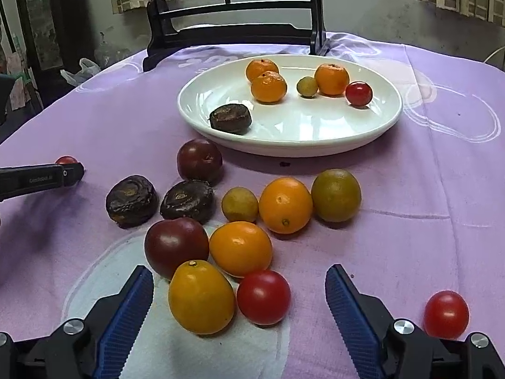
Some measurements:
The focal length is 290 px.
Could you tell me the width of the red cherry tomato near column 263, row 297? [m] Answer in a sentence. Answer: It measures about 0.030 meters.
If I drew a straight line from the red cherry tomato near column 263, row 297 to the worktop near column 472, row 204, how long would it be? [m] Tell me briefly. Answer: About 0.196 meters, straight-line.
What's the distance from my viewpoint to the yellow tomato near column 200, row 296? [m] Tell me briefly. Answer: Around 0.134 meters.
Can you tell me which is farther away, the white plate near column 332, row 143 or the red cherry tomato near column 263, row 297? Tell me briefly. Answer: The white plate, by depth.
